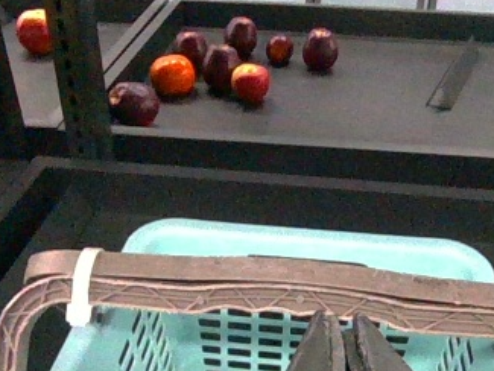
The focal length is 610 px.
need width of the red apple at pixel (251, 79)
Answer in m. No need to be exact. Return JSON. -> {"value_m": 0.07}
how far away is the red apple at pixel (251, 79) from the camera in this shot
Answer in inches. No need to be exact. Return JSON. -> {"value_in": 45}
